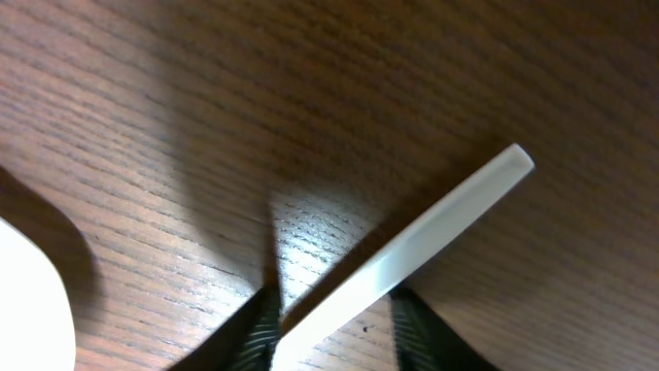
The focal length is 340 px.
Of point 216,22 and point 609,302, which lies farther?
point 609,302

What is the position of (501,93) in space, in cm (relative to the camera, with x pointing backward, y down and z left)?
(-7.1, -2.0, -3.6)

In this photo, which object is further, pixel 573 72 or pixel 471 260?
pixel 471 260

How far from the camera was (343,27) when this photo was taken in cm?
6.5

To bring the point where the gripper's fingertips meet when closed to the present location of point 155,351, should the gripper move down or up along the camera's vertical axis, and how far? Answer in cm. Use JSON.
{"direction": "down", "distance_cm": 1.9}

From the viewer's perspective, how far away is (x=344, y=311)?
0.095 metres

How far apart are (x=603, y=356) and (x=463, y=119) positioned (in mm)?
103

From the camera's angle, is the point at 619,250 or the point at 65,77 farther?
the point at 619,250

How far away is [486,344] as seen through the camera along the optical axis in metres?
0.107

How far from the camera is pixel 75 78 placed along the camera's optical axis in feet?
0.223

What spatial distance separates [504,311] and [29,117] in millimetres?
132

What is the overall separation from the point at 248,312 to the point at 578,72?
8.8 centimetres

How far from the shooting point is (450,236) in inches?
3.32

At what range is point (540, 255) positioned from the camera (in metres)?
0.091

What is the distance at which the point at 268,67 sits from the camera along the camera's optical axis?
68mm

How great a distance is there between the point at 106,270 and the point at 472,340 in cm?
11.1

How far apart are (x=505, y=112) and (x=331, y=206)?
45 mm

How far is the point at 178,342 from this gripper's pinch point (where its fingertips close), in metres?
0.050

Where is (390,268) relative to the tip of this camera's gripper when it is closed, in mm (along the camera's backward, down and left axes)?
(8, -12, -16)

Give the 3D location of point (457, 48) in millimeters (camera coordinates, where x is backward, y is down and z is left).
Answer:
(-67, -28, -25)

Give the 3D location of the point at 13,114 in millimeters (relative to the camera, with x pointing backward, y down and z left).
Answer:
(-71, -15, 68)

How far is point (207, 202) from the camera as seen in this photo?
0.266ft

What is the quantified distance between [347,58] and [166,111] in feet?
0.132

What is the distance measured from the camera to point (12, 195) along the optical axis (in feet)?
0.260

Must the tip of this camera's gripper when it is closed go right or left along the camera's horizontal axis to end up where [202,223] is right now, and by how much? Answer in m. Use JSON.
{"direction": "left", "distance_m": 0.032}
